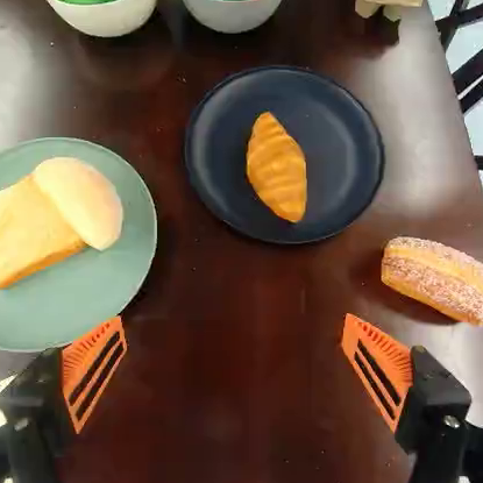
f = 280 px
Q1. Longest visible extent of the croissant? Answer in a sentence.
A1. The longest measurement of the croissant is around 12.0 cm.

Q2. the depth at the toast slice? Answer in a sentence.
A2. Relative to the camera, the toast slice sits at a depth of 31.4 cm.

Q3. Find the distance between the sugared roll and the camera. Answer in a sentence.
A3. Relative to the camera, the sugared roll sits at a depth of 28.6 cm.

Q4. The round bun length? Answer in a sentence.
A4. Physically, the round bun is about 10.7 cm in length.

